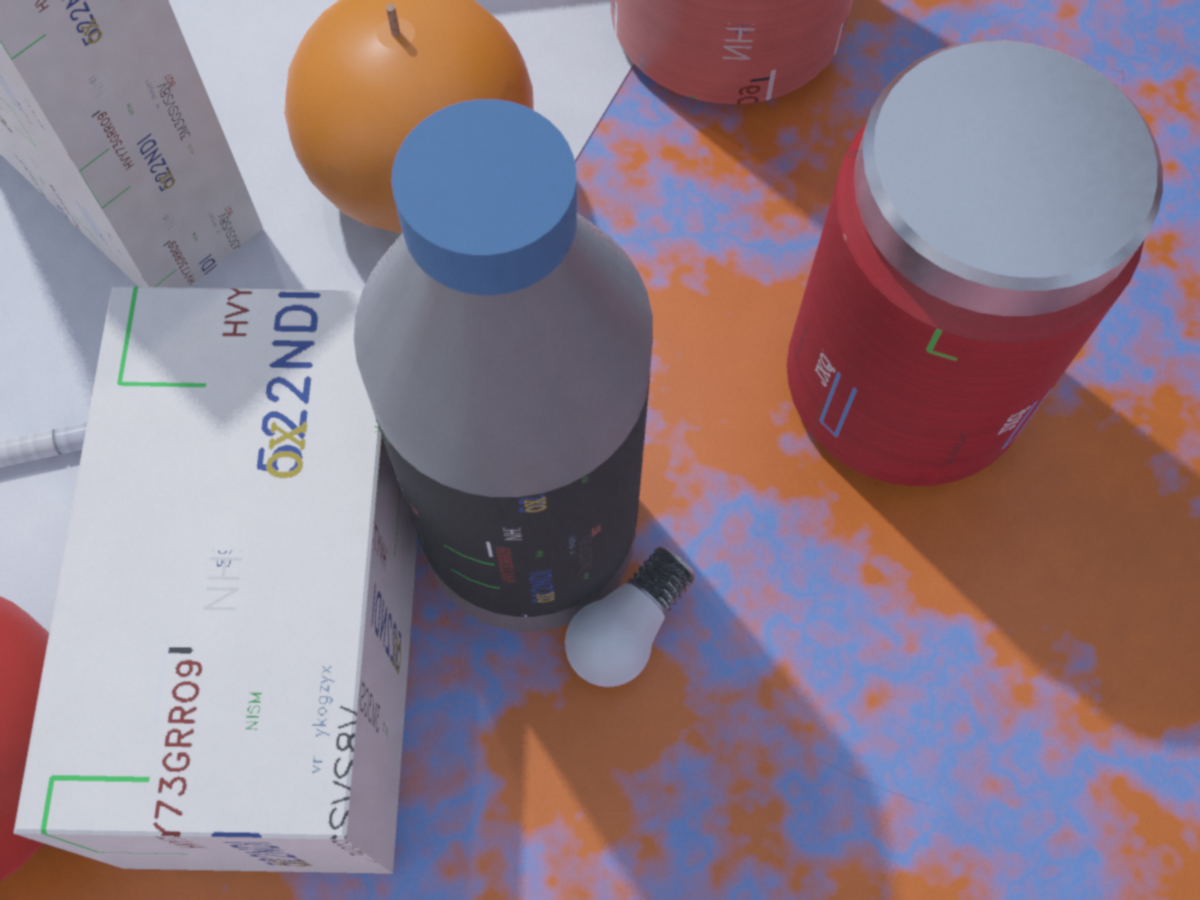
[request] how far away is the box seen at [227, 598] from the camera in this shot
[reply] 29.6 centimetres
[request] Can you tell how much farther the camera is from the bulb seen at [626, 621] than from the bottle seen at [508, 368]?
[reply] 10.5 centimetres
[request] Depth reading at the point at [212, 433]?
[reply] 31.1 centimetres
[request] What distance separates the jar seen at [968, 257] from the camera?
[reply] 28.3 centimetres
